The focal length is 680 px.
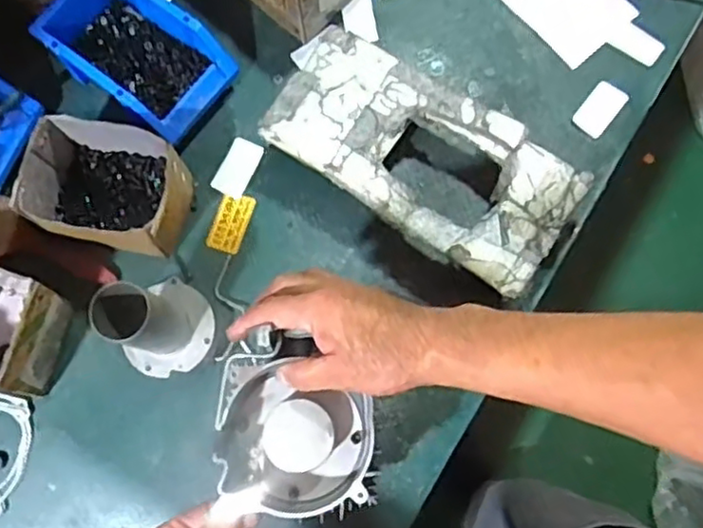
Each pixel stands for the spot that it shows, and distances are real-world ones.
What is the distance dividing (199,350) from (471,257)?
28.3 cm

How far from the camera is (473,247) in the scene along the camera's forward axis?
25.80 inches

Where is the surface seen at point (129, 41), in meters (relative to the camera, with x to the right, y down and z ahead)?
(-0.248, -0.249, 0.754)

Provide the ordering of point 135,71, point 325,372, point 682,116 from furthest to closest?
point 682,116 → point 135,71 → point 325,372

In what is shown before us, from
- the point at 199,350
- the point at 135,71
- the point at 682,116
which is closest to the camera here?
the point at 199,350

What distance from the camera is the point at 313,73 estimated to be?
69.7 centimetres

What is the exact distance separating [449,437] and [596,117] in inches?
15.14

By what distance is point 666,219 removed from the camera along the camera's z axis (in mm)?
1484

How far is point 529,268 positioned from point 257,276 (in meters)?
0.28

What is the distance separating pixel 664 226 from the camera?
1484 mm

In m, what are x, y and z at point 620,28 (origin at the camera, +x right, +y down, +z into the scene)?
(0.308, -0.269, 0.773)

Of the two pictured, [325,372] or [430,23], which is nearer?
[325,372]

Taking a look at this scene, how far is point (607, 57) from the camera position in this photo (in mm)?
769

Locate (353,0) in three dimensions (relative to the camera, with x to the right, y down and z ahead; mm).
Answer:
(3, -305, 781)

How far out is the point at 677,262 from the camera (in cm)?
147.2

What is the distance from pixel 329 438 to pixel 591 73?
521mm

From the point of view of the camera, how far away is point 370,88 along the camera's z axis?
69.2cm

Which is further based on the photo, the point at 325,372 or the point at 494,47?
the point at 494,47

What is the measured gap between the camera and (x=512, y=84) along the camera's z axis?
0.75 m

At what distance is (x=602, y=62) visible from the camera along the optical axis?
0.77 meters

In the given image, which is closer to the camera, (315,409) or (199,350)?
(315,409)

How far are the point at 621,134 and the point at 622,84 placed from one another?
2.32 inches

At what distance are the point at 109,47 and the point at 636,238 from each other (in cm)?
118.8
